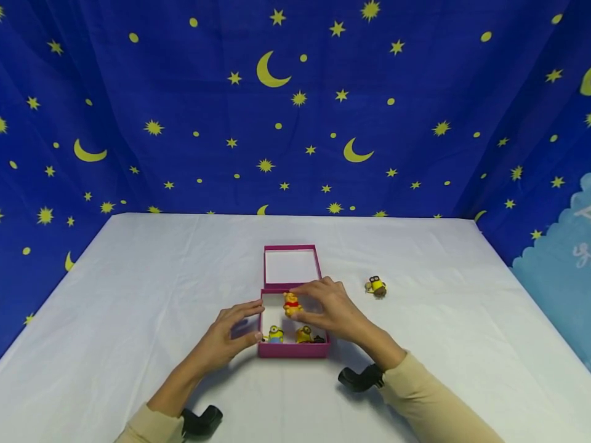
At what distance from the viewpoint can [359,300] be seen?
61.0 cm

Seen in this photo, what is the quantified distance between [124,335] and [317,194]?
560 mm

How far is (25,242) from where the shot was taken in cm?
48.9

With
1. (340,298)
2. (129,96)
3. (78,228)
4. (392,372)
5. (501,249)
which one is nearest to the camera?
(392,372)

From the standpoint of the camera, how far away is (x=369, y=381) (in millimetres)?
434

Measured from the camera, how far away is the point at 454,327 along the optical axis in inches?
22.55

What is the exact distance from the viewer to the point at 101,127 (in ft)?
1.998

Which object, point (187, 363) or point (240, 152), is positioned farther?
point (240, 152)

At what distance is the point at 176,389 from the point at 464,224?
0.803 metres

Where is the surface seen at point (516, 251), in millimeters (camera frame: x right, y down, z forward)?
(507, 77, 718)

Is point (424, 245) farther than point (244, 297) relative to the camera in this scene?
Yes

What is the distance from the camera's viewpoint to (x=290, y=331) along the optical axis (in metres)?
0.538

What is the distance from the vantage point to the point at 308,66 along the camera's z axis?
580 millimetres

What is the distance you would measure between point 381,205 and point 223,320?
54.2 centimetres

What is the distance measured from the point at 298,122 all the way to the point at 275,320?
469mm

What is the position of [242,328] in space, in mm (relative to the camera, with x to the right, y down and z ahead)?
(-99, 222, 535)

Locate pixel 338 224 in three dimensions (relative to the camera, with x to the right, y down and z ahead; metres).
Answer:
(0.115, 0.010, 0.799)

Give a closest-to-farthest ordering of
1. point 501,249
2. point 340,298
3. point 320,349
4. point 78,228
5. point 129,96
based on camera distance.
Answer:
point 340,298 → point 320,349 → point 129,96 → point 78,228 → point 501,249

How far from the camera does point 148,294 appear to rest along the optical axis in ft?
1.938

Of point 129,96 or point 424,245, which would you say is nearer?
point 129,96

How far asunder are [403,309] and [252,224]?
423 mm

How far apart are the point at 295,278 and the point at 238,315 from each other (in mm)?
196

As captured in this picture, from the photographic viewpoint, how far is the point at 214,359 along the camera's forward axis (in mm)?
408
